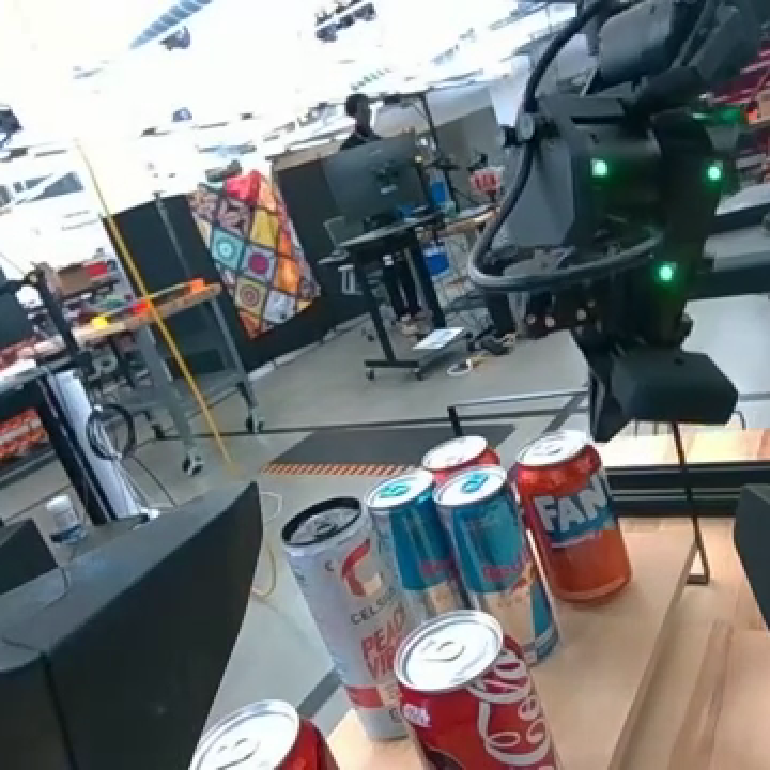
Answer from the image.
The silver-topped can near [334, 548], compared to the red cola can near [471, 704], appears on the left side in the image.
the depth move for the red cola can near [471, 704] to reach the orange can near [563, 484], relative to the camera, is farther
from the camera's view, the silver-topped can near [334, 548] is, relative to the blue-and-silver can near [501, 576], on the left.
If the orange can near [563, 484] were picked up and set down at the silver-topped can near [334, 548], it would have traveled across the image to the left.
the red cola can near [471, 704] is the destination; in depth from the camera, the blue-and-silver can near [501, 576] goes closer
